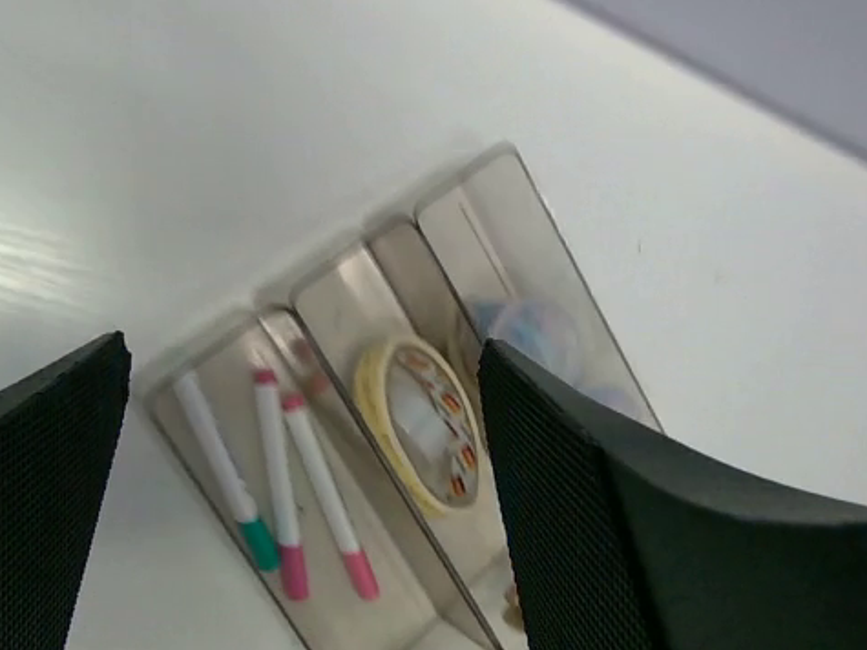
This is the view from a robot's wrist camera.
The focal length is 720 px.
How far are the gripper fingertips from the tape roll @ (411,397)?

24.3 cm

